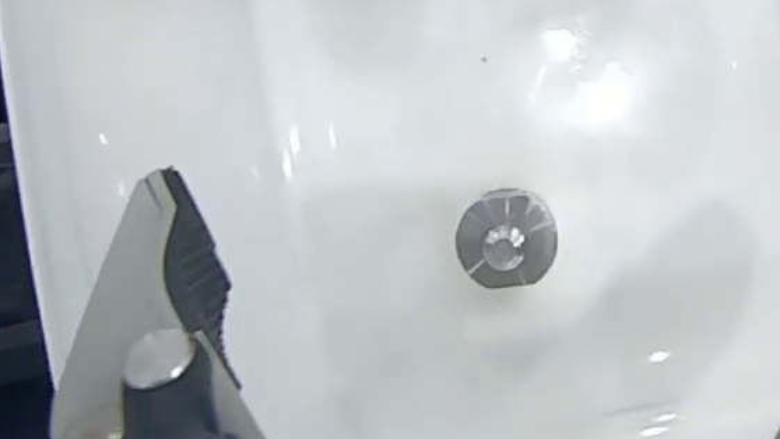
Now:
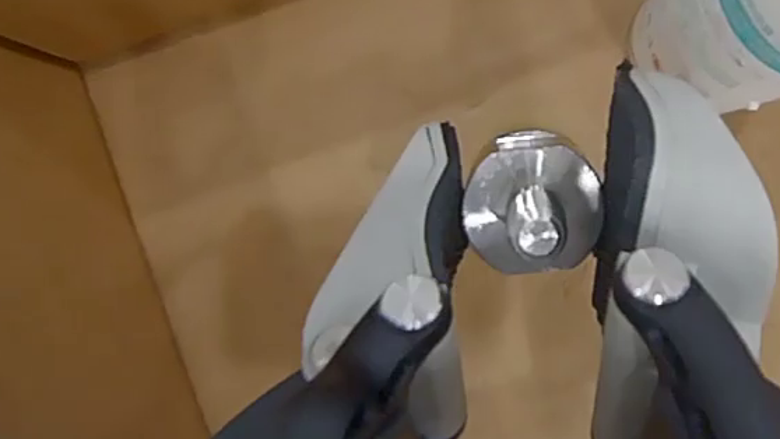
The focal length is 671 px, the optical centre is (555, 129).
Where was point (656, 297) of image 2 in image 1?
moved
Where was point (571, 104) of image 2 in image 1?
out of view
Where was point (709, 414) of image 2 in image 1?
on the gripper
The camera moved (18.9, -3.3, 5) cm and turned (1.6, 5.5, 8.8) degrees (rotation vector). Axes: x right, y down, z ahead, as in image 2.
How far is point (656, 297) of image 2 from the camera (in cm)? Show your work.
In image 1: it moved, so can't triangulate
Estimated depth ≈ 8.6 cm
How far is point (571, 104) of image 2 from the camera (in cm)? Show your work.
In image 1: out of view, so can't triangulate
Estimated depth ≈ 18.2 cm
